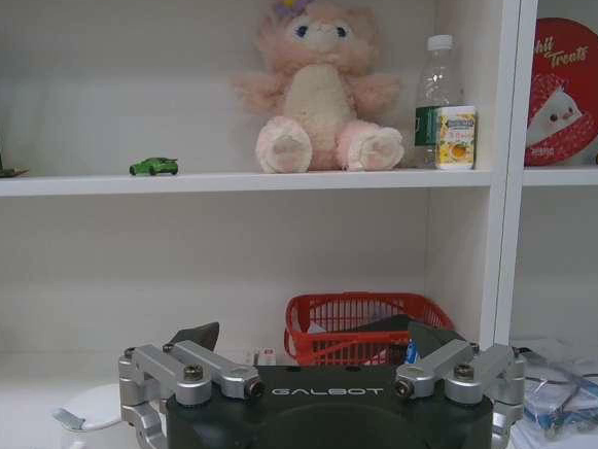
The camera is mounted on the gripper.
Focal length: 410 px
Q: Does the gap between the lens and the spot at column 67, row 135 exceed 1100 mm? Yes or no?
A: No
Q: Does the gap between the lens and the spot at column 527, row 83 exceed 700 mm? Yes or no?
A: No
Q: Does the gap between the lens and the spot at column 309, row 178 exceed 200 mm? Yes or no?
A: Yes
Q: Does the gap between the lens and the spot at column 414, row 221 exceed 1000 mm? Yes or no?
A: No
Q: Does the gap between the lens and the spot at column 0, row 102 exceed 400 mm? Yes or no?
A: Yes
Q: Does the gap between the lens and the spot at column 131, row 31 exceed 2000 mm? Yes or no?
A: No
